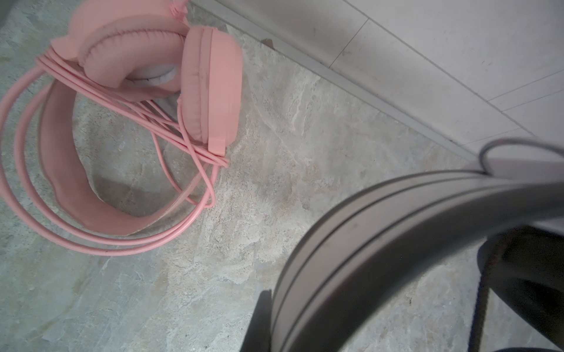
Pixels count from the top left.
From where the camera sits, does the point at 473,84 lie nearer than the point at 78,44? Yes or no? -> no
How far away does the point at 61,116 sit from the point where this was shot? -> ~17.2 cm
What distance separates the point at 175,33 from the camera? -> ~16.4 cm
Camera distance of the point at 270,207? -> ~26.4 cm
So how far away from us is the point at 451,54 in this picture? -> ~26.5 cm
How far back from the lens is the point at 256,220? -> ~25.7 cm
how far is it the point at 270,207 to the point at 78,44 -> ~22.3 cm
